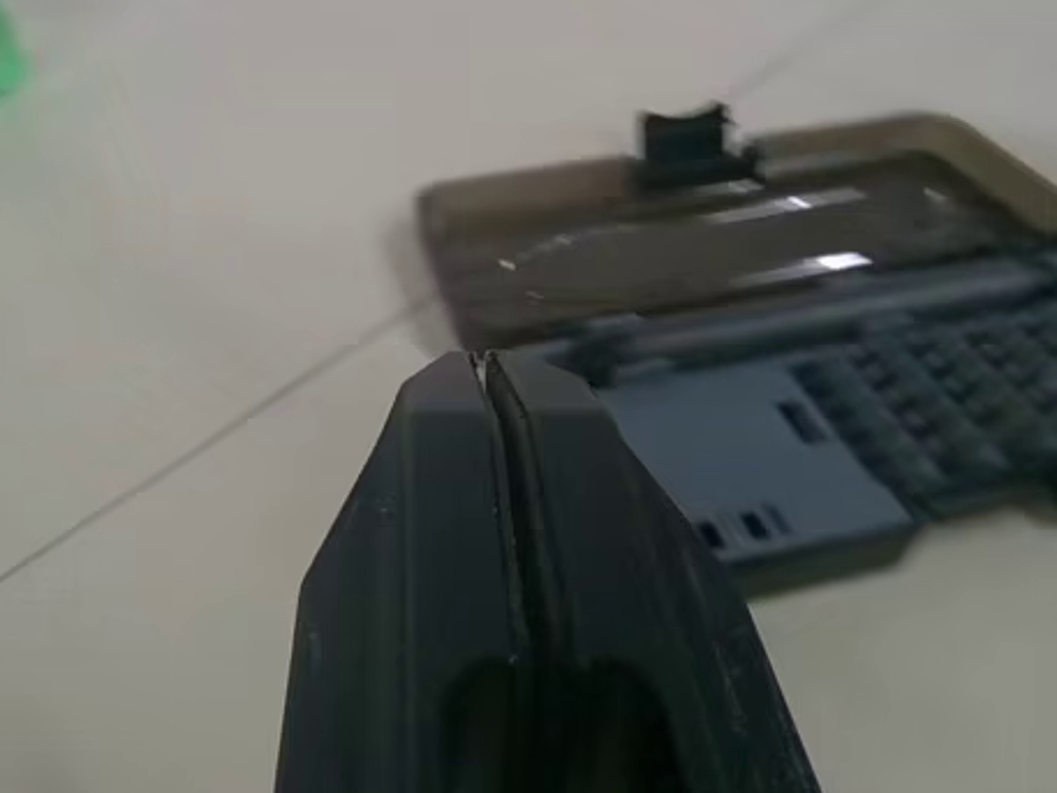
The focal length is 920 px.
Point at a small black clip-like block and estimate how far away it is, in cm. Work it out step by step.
Pixel: (685, 146)
Edge pixels: (691, 116), (700, 185)
Size in the image = √((700 - 691)² + (185 - 116)²) = 70 px
Real size ≈ 2.4 cm
Depth = focal length × real size / size in the image = 920 × 2.4 / 70 = 31.5 cm
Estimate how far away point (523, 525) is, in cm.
6.7
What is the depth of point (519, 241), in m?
0.308
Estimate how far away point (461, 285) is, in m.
0.291
